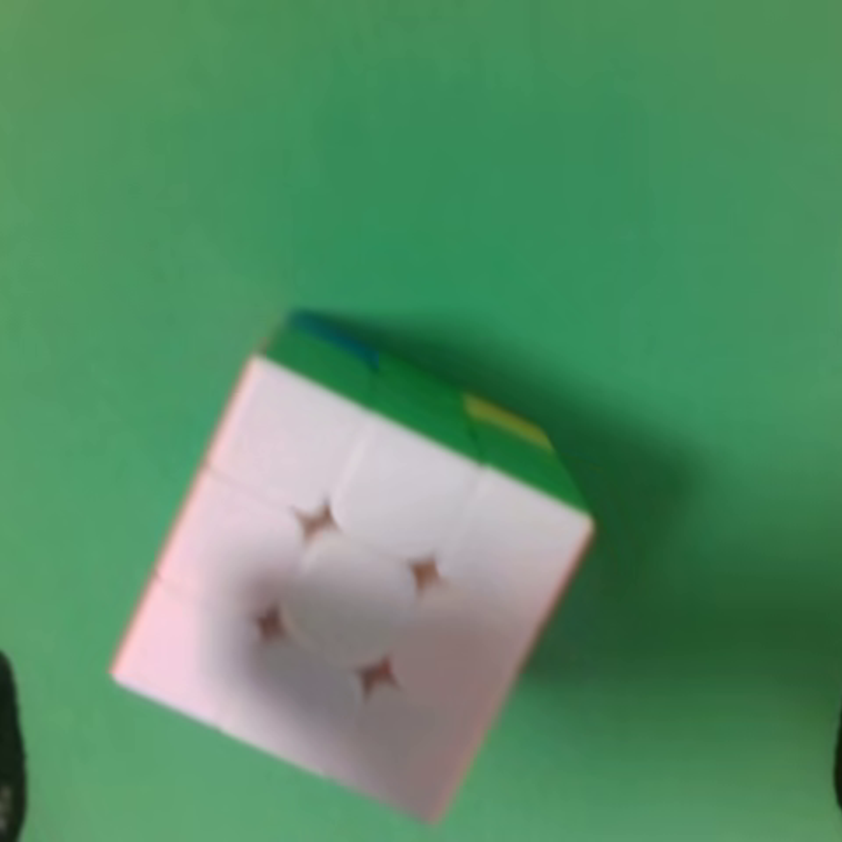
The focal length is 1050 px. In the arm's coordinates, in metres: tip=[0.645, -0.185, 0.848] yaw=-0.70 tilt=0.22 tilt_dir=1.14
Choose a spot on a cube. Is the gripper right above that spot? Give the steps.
Cube: pixel (355, 581)
Where the gripper would land: (420, 590)
Gap right in the image ~ -0.010 m
Gap up in the image ~ 0.001 m
Image right, in the arm's axes = (cos(yaw), sin(yaw)) = (cos(-0.70), sin(-0.70)) = (0.765, -0.644)
Image up, in the arm's axes = (-sin(yaw), cos(yaw)) = (0.644, 0.765)
Move = gap right * image right + gap up * image up = -0.010 * (0.765, -0.644) + 0.001 * (0.644, 0.765) = (-0.007, 0.007) m
Goal = tip + move = (0.645, -0.185) + (-0.007, 0.007) = (0.638, -0.178) m
Distance to move = sqrt((-0.007)**2 + 0.007**2) = 0.010 m
Lined up (within 0.02 m)? 0.010 < 0.02, so yes
